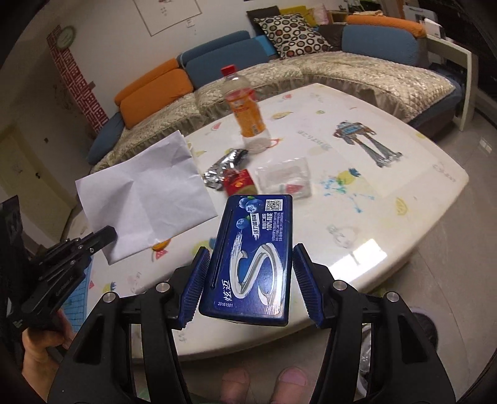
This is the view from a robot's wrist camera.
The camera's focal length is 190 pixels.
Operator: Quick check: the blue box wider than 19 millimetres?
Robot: Yes
